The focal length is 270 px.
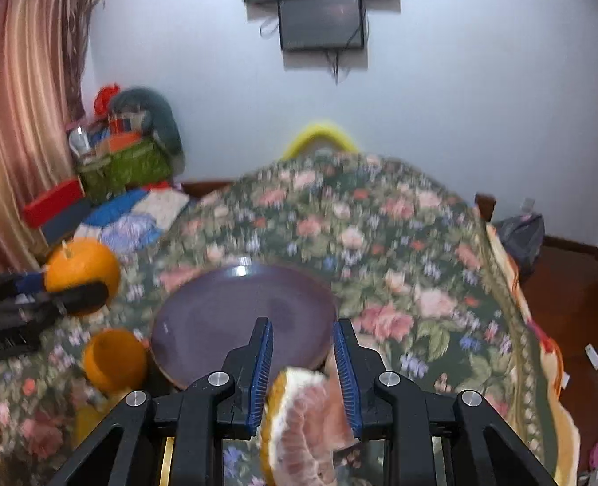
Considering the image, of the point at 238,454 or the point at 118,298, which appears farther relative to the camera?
the point at 118,298

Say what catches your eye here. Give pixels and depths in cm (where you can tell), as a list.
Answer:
- floor [575, 286]
- green box [127, 171]: 128.7 cm

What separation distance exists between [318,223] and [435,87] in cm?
113.7

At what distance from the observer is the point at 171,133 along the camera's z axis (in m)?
1.433

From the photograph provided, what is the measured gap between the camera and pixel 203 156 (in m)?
1.572

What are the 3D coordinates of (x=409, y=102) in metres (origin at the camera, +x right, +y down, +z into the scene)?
(0.536, -0.694, 1.142)

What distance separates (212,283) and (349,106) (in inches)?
48.32

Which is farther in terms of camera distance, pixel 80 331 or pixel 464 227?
pixel 464 227

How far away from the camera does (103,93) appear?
54.25 inches

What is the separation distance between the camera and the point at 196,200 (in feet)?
3.203

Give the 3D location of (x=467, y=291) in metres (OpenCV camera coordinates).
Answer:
(0.219, 0.060, 0.303)

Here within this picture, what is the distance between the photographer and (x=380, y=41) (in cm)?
100.5

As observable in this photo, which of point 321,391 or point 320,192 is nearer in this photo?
point 321,391

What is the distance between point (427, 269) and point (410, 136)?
1.137 m

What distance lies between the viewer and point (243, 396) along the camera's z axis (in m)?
0.073

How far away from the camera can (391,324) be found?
25.6cm

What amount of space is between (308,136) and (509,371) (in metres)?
1.355

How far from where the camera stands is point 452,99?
41.74 inches
